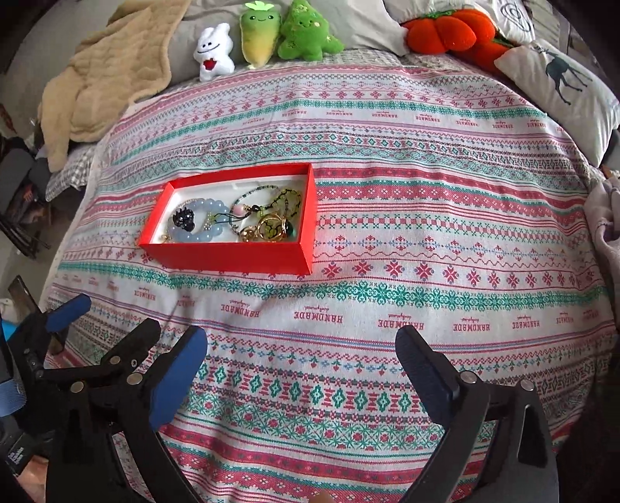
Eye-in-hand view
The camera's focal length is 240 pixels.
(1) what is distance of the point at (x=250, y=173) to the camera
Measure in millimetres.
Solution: approx. 235 mm
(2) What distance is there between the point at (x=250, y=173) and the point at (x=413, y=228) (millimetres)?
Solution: approx. 178 mm
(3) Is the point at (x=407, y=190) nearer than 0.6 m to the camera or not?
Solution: yes
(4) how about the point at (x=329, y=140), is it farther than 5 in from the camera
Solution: yes
